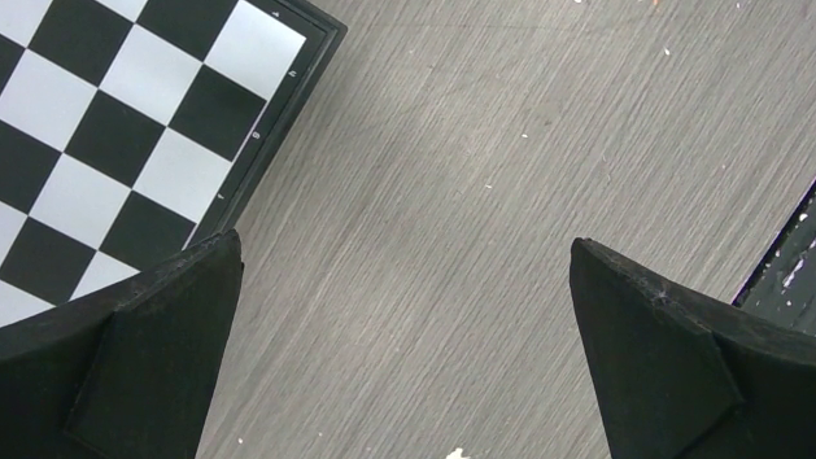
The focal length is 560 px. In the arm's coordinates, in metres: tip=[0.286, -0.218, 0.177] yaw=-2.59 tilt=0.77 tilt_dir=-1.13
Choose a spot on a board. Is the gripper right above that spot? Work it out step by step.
Board: at (95, 62)
Spot straight below the gripper: (376, 182)
Offset right in the picture ≈ -0.134 m
Offset up in the picture ≈ 0.061 m
Picture right, in the arm's axes = (cos(yaw), sin(yaw)) = (cos(-2.59), sin(-2.59)) = (-0.852, -0.524)
Picture up, in the arm's axes = (-sin(yaw), cos(yaw)) = (0.524, -0.852)
Move = offset right * picture right + offset up * picture up = -0.134 * (-0.852, -0.524) + 0.061 * (0.524, -0.852) = (0.146, 0.018) m
Target = tip + move = (0.286, -0.218) + (0.146, 0.018) = (0.432, -0.200) m
Length of the move = sqrt(0.146^2 + 0.018^2) = 0.147 m
Lined up (within 0.02 m)? 0.147 >= 0.02, so no
